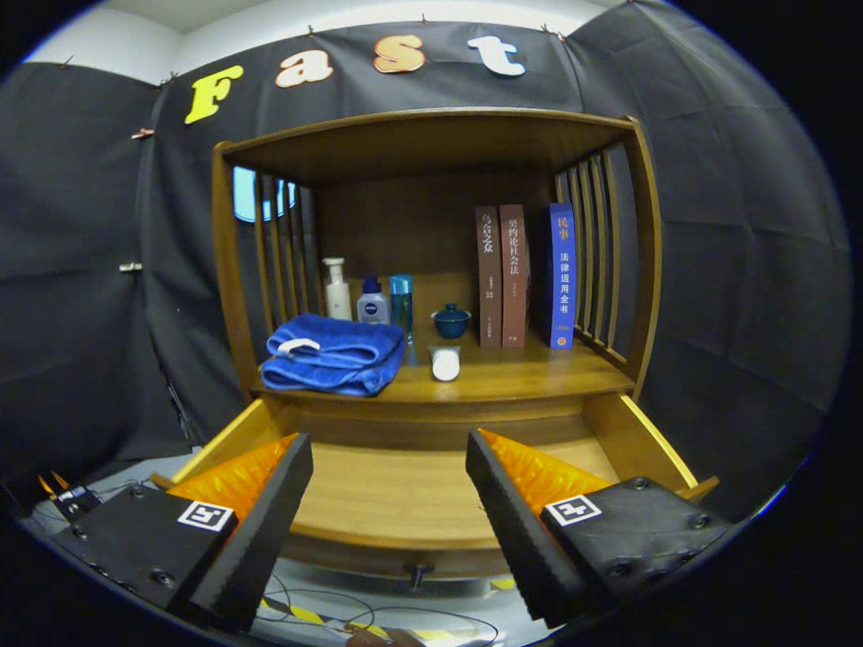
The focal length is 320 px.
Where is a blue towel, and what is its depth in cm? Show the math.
Location: (357, 344)
Edge pixels: (272, 335), (393, 351)
Size in the image = √((393 - 272)² + (351 - 335)²) = 122 px
Actual size ≈ 17.0 cm
Distance = focal length · actual size / size in the image = 320 · 17.0 / 122 = 44.6 cm
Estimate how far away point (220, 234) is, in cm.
36.0
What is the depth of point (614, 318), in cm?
39.6
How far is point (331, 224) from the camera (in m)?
0.695
